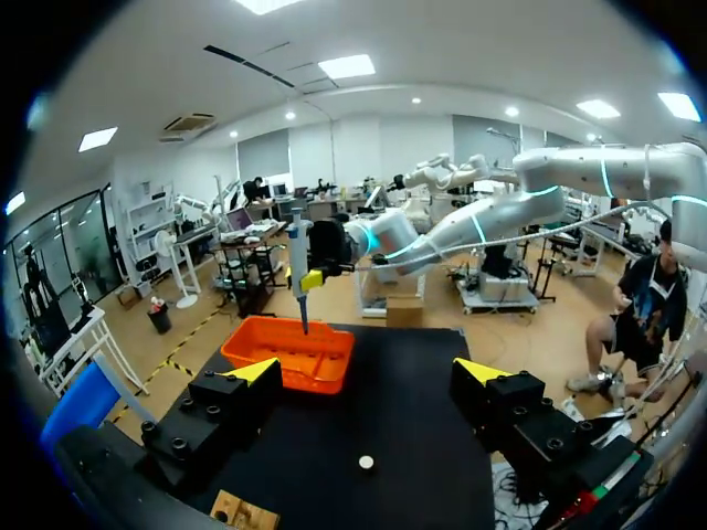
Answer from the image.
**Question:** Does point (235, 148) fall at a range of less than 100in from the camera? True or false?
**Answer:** false

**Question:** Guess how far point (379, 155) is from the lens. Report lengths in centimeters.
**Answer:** 446cm

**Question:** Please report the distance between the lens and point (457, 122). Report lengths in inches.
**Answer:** 155in

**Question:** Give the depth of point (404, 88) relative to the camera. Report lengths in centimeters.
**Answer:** 262cm

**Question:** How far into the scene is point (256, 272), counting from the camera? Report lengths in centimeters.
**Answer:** 256cm

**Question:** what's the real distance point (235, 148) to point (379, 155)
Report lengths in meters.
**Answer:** 3.85m

